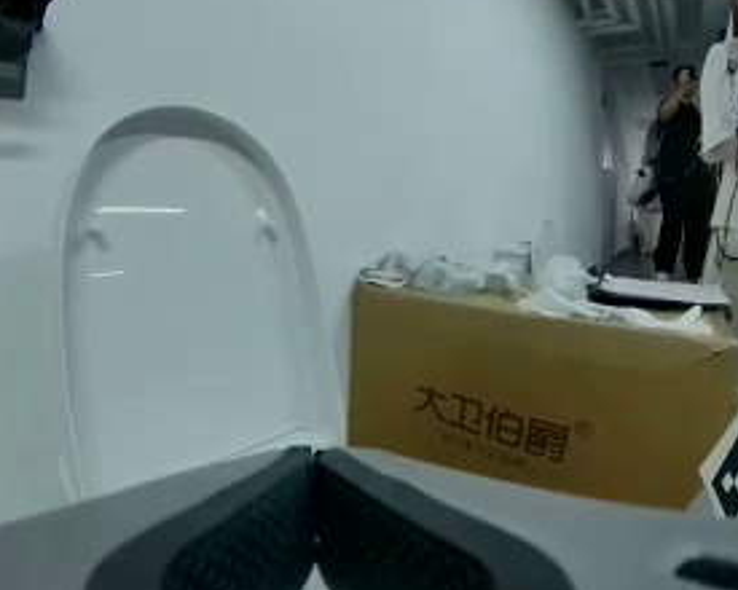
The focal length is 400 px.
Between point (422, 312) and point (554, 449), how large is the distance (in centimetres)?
39.7

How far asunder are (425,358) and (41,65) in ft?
3.074

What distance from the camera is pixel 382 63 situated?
103.7cm

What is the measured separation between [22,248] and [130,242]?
21.2 cm

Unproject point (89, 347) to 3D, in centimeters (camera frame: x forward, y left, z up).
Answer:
(39.5, 31.4, -6.6)

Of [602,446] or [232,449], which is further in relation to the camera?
[602,446]

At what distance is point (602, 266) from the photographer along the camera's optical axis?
419.0cm

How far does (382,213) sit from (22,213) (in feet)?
2.785

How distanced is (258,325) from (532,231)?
6.261 feet

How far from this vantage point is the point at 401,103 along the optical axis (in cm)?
111.7

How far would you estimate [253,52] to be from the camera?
72.0 centimetres

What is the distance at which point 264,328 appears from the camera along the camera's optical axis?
590 millimetres

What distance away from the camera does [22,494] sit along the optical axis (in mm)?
484

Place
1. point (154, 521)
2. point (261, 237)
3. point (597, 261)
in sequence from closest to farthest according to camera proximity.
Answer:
point (154, 521), point (261, 237), point (597, 261)

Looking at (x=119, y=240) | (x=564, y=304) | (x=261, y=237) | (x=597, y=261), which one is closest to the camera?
(x=119, y=240)

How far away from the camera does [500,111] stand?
169.0 cm

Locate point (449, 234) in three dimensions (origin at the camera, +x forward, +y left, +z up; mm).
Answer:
(1406, -284, 209)

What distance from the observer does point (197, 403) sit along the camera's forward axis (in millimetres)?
497

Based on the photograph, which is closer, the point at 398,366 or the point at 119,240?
the point at 119,240

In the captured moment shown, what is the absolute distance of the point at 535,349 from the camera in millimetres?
768

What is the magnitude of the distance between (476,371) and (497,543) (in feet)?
2.701

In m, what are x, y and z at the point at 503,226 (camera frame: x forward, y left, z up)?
(1.788, -0.608, 0.301)

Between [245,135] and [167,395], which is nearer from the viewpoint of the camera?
[167,395]
